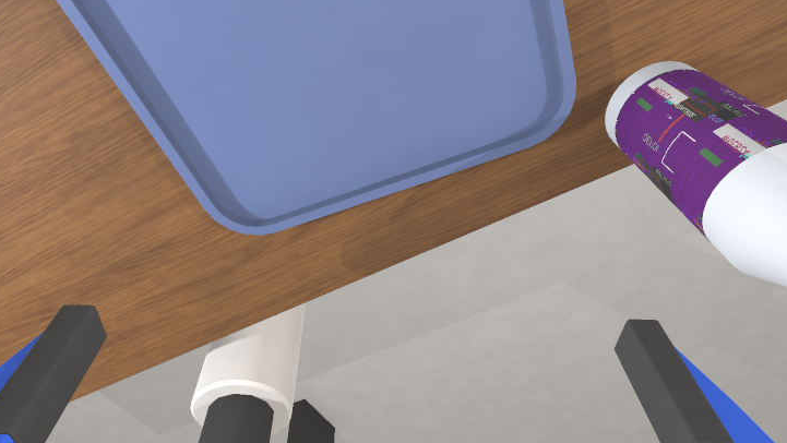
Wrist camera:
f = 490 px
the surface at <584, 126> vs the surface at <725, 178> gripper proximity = The surface at <725, 178>.
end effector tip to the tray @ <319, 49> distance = 21.4 cm.
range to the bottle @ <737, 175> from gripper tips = 19.6 cm.
